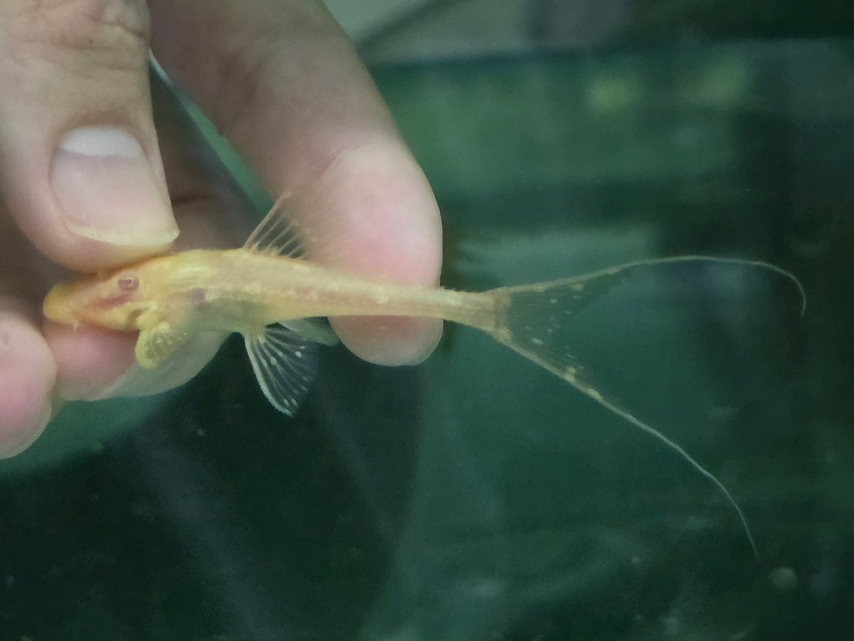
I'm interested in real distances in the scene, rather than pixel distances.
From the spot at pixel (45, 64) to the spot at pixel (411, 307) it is 2 inches.
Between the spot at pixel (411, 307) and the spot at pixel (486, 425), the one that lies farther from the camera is the spot at pixel (486, 425).
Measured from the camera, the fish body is 4 inches away.
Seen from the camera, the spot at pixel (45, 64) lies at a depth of 3 inches.
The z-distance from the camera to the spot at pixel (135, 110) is 4 inches.
